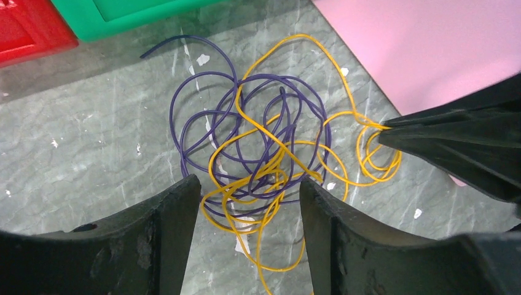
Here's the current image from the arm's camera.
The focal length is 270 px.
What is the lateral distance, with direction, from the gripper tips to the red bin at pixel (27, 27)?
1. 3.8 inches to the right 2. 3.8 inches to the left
2.
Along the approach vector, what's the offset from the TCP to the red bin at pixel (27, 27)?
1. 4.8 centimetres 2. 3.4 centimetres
2.
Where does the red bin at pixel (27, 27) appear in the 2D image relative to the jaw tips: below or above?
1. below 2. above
2.
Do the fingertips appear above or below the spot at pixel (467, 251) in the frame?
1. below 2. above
2.
